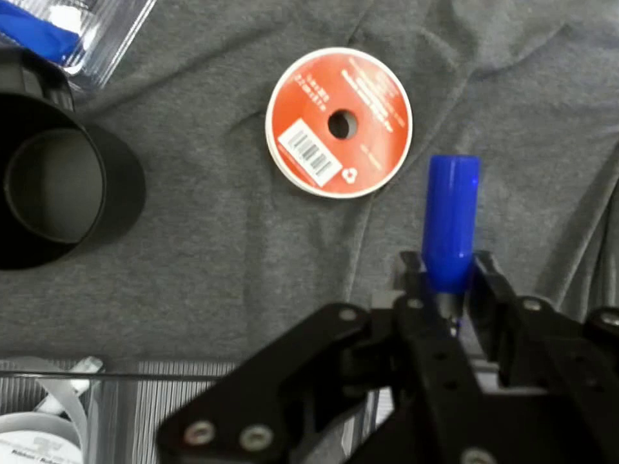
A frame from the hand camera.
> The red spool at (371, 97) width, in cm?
10.1 centimeters.
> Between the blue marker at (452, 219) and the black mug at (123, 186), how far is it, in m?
0.195 meters.
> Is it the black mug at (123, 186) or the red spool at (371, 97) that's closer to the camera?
The black mug.
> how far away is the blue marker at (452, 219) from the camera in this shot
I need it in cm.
16.1 centimeters.
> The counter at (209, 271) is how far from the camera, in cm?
33.3 centimeters.
